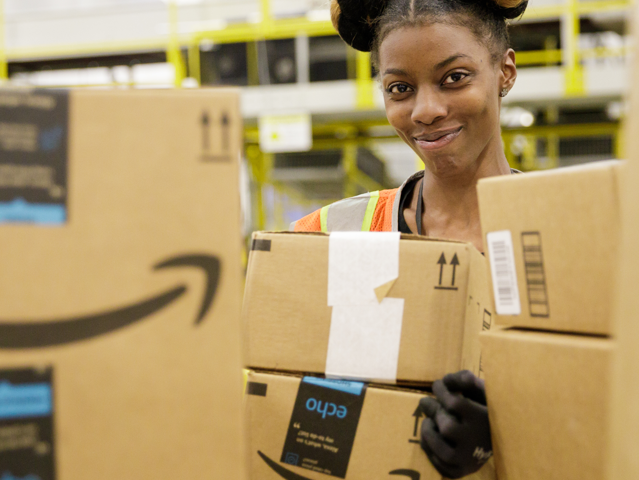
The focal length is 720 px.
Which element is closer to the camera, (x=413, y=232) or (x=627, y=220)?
(x=627, y=220)

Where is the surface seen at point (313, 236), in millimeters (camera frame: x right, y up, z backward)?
(-11, 5, -1145)

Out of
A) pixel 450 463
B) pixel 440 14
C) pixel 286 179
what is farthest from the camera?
pixel 286 179

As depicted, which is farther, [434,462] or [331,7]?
[331,7]

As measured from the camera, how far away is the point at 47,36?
23.9 ft

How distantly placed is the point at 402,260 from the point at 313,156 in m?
6.66

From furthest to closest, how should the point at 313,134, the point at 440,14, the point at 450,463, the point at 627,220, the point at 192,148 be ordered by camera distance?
1. the point at 313,134
2. the point at 440,14
3. the point at 450,463
4. the point at 192,148
5. the point at 627,220

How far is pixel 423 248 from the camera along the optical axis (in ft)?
3.68

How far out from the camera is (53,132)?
713mm

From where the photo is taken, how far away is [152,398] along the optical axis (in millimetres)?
722

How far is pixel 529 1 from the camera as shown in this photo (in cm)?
189

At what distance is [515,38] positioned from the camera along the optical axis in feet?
21.2

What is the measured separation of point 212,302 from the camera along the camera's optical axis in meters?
0.75

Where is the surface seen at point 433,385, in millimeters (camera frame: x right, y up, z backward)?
(167, -215, -1078)

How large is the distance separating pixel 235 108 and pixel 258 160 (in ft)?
18.3

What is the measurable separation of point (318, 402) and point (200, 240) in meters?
0.44

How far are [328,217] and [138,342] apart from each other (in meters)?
1.23

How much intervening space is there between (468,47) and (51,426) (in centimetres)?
129

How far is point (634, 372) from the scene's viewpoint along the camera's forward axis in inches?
24.3

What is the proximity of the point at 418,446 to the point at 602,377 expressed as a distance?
0.32 m

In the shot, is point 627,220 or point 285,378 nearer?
point 627,220

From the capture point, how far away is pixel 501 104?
9.04ft

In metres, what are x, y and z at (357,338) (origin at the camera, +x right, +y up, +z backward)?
(0.06, -0.15, -1.11)
